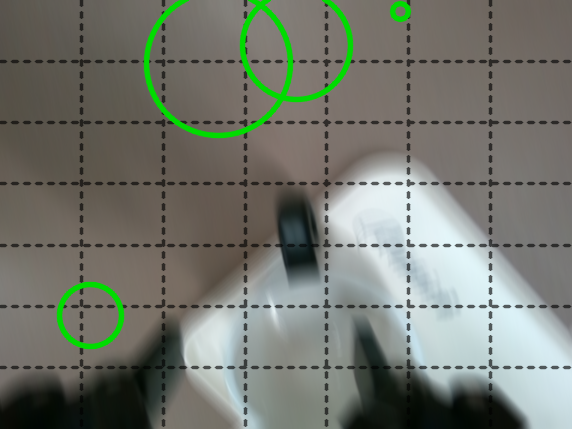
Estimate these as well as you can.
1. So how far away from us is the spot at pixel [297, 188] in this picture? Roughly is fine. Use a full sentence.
In camera coordinates, the spot at pixel [297, 188] has a depth of 9 inches.
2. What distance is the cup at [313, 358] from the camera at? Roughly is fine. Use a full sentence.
From where the picture was taken, the cup at [313, 358] is about 10 inches away.
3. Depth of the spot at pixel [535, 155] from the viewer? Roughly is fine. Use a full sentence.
Looking through the camera, the spot at pixel [535, 155] is about 9 inches away.
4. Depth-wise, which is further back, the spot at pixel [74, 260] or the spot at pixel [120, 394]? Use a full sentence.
Of the spot at pixel [74, 260] and the spot at pixel [120, 394], the one farther from the camera is the spot at pixel [74, 260].
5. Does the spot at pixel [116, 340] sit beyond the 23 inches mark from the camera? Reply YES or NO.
NO
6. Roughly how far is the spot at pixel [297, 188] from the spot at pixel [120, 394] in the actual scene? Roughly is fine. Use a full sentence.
distance from the spot at pixel [297, 188] to the spot at pixel [120, 394] is roughly 6 inches
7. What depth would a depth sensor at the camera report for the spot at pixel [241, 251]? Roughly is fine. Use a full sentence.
Measured from the camera, the spot at pixel [241, 251] is 10 inches away.
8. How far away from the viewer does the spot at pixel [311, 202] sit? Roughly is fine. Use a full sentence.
The camera is separated from the spot at pixel [311, 202] by 9 inches.
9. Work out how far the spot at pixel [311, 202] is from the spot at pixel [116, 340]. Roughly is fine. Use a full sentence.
Going straight from the spot at pixel [311, 202] to the spot at pixel [116, 340] covers 7 inches.
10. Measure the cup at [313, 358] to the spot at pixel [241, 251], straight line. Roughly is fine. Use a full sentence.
The segment joining the cup at [313, 358] and the spot at pixel [241, 251] has a length of 4 inches.
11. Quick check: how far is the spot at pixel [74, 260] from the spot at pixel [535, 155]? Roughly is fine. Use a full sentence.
The actual distance between the spot at pixel [74, 260] and the spot at pixel [535, 155] is close to 13 inches.
